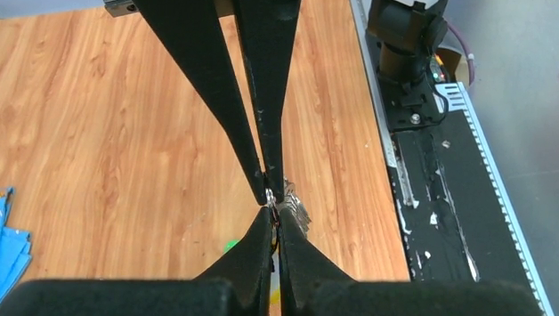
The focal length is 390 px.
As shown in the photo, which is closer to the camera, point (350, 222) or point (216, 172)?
point (350, 222)

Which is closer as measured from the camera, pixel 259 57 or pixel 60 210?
pixel 259 57

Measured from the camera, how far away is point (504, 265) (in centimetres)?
40.9

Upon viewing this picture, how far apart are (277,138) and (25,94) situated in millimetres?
655

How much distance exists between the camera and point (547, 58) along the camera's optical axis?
1.814 ft

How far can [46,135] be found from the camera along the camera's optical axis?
0.573m

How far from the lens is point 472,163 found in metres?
0.476

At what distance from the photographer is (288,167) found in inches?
19.80

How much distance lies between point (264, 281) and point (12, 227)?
546 mm

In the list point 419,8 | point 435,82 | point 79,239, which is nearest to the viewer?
point 419,8

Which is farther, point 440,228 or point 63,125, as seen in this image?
point 63,125

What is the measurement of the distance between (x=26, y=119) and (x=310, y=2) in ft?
1.644

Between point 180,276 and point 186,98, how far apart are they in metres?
0.270

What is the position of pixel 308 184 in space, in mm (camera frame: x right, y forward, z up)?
(36, 486, -34)

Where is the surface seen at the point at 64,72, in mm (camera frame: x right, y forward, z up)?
(-361, 642, 143)

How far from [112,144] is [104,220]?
0.118 meters

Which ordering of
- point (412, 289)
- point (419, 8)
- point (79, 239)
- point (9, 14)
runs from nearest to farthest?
point (412, 289) → point (419, 8) → point (79, 239) → point (9, 14)

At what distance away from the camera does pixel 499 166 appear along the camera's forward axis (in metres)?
0.472

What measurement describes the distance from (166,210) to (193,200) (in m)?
0.036

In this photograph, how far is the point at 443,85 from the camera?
1.795ft

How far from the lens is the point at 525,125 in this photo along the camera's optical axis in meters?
0.500

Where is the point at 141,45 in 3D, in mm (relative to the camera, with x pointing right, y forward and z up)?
(-235, 657, 191)

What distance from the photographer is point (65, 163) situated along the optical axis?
543 mm
